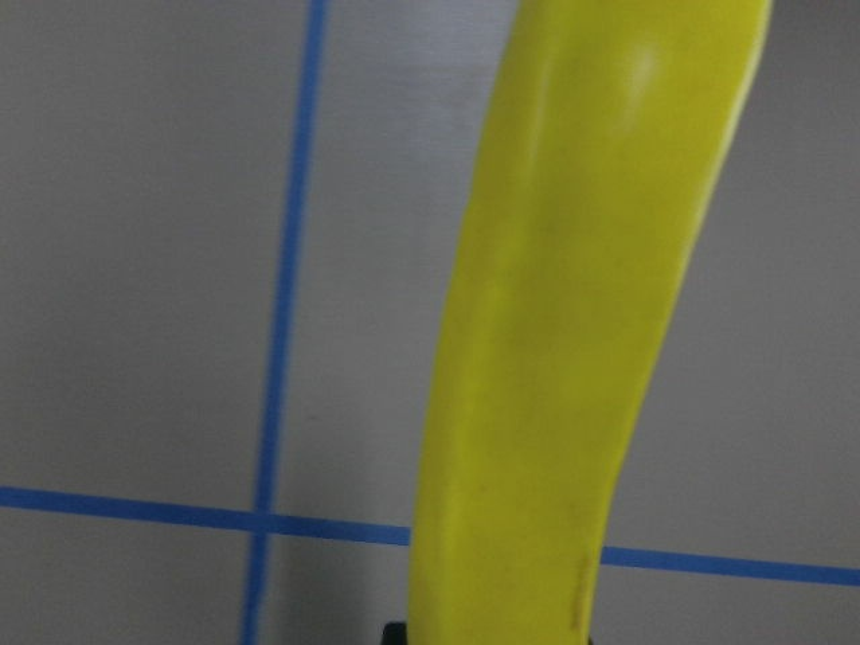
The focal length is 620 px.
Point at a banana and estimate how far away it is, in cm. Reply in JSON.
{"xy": [620, 94], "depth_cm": 10.1}
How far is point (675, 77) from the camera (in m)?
0.101
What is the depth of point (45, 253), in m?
0.321
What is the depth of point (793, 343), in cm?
33.7
